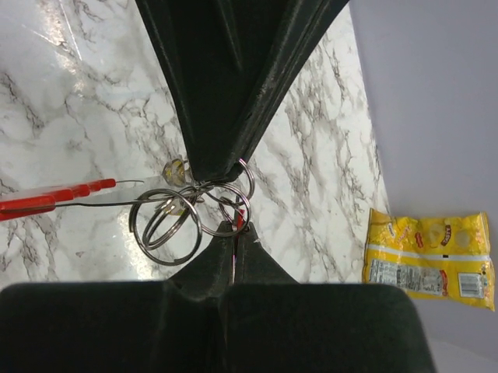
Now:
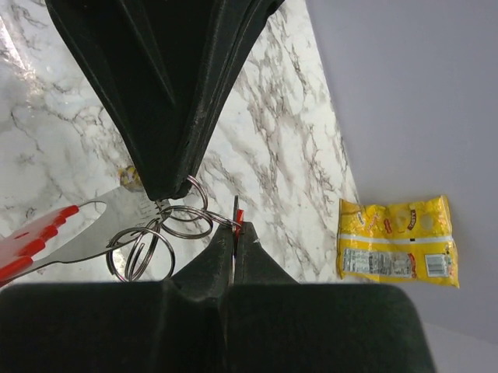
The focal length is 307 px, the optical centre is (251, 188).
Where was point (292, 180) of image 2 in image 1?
[324, 185]
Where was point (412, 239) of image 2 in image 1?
[445, 256]
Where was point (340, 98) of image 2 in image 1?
[378, 106]
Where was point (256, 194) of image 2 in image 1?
[287, 197]
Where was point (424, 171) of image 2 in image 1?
[463, 186]
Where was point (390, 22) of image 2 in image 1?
[438, 30]
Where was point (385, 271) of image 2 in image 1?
[413, 286]
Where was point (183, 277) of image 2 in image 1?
on the gripper
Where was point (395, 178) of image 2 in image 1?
[431, 191]
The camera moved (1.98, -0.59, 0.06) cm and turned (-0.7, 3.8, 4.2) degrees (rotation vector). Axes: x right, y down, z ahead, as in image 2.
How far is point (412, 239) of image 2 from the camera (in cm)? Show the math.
In image 1: (445, 256)
Lens distortion: small
Without the rotation = (445, 256) rotated by (0.7, -3.8, -4.2) degrees = (421, 236)
Shift in x = 421 − 412 = 9 px, too small to triangulate
Estimated depth ≈ 60.0 cm
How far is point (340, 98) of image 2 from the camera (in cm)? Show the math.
In image 1: (378, 106)
Lens distortion: small
Without the rotation = (378, 106) rotated by (0.7, -3.8, -4.2) degrees = (349, 96)
Shift in x = 349 − 340 = 9 px, too small to triangulate
Estimated depth ≈ 66.5 cm
